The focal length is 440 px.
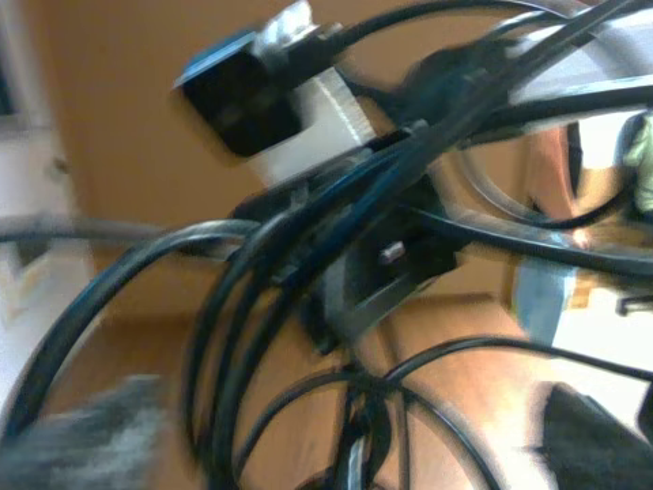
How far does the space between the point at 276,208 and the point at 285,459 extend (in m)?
0.451

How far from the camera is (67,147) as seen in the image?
812 millimetres

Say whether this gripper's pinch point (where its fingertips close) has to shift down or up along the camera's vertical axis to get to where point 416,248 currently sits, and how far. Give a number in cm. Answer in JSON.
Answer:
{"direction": "up", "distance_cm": 3.2}

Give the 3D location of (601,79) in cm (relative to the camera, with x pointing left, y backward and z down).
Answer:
(-16.3, -25.0, -9.8)

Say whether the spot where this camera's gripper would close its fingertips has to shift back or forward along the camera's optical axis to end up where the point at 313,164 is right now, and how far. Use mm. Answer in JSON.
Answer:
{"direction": "forward", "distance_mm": 113}

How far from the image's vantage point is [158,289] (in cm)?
90.8

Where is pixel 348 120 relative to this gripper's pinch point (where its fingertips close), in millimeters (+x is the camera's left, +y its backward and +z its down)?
(-5, -103, -90)

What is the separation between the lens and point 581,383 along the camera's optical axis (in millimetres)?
630

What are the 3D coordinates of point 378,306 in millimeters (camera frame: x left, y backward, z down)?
(-21, -174, 24)

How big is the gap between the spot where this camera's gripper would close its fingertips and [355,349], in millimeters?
58

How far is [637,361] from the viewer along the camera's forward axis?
6.694ft

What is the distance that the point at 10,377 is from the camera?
64.9 centimetres

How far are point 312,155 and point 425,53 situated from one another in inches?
25.50

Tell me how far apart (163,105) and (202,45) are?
0.401 ft

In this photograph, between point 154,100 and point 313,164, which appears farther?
point 154,100

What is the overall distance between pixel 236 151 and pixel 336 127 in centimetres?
4.7

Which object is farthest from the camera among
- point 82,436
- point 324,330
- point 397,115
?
point 397,115

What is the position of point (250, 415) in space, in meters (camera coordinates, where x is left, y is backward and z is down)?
(0.105, -0.623, 0.238)

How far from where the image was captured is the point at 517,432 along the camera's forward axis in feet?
1.818

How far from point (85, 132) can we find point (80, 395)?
44.4cm

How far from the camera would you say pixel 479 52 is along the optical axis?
24.2 centimetres

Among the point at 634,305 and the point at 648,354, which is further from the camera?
the point at 634,305

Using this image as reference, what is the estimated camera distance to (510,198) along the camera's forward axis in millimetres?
850

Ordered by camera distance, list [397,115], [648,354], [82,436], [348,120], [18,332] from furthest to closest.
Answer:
[648,354] > [18,332] > [397,115] > [348,120] > [82,436]

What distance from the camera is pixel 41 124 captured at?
79.7 cm

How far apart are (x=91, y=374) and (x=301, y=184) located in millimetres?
702

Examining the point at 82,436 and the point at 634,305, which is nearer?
the point at 82,436
